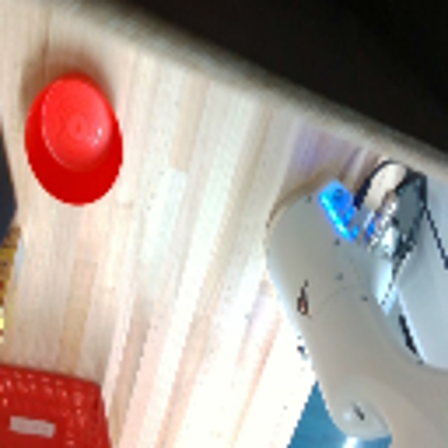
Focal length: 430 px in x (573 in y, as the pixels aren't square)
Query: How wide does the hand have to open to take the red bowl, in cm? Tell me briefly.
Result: 12 centimetres or so.
